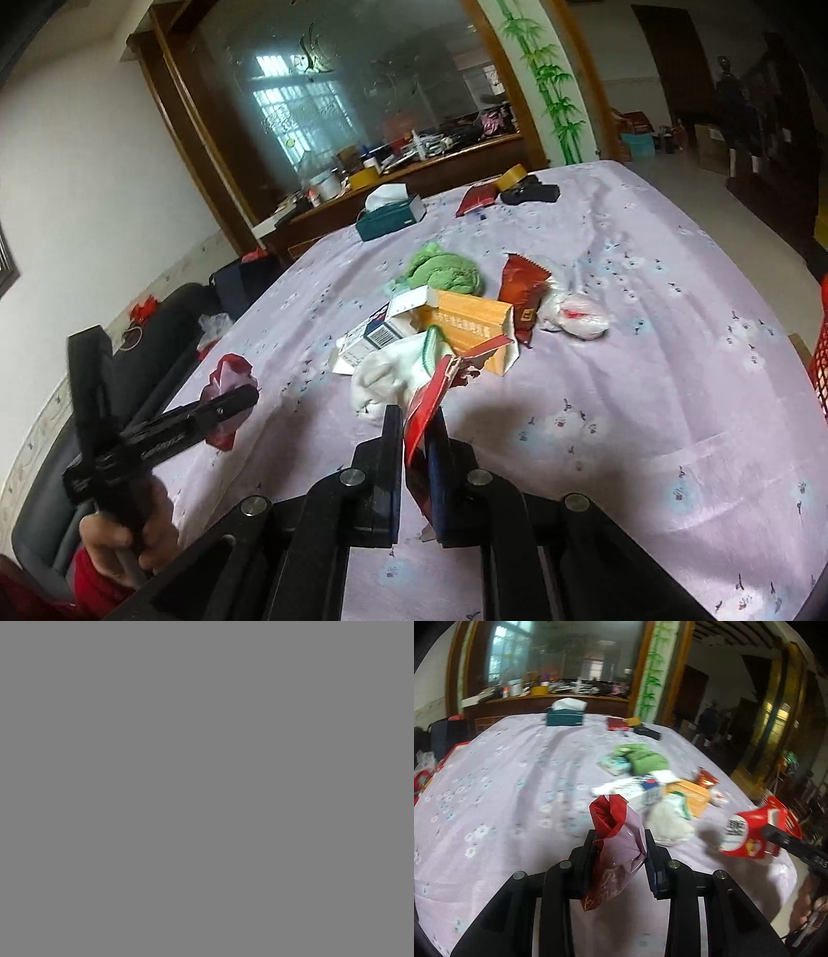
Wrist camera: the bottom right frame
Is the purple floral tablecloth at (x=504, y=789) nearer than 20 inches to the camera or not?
Yes
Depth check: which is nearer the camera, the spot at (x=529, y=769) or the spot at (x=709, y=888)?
The spot at (x=709, y=888)
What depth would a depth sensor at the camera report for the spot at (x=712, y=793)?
11.4 inches
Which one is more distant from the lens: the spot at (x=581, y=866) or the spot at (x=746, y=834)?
The spot at (x=746, y=834)
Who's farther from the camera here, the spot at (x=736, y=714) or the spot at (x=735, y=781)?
The spot at (x=736, y=714)
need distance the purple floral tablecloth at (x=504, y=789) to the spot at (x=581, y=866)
9.8 inches
